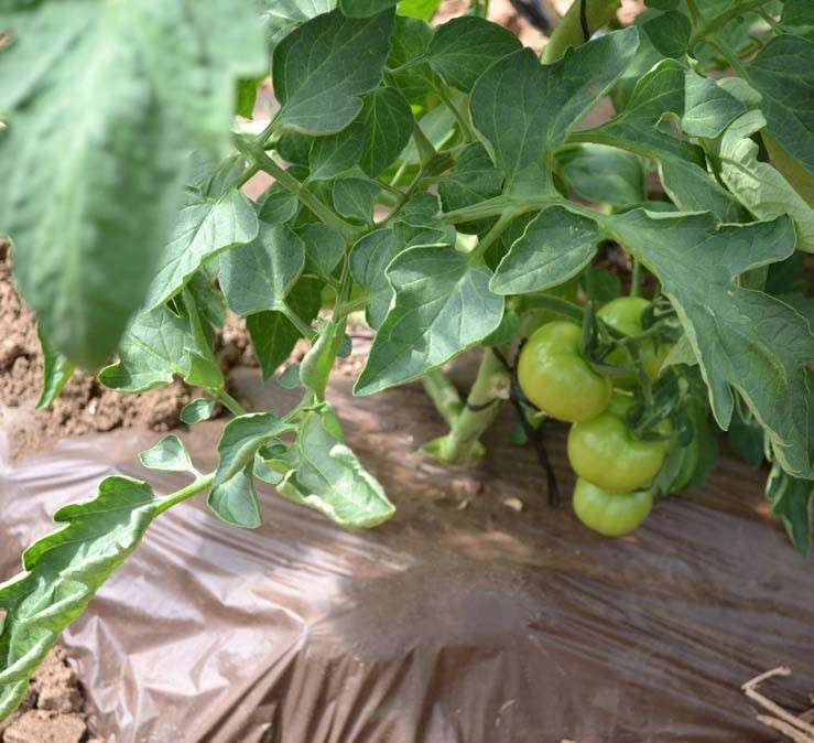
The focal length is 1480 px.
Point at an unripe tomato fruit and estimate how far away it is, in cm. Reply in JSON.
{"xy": [561, 374], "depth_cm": 89.8}
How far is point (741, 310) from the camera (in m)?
0.686
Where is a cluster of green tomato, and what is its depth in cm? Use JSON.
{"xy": [598, 416], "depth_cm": 93.8}
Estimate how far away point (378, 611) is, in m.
0.931
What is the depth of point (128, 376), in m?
0.771
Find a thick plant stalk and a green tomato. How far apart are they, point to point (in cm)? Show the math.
Thick plant stalk: at (474, 415), depth ≈ 99.9 cm
Green tomato: at (614, 450), depth ≈ 92.4 cm
Gap across the image ≈ 8.6 cm
Depth gap = 99.9 − 92.4 = 7.5 cm
Total distance = √(gap across the image² + depth gap²) = √(8.6² + 7.5²) = 11.4 cm
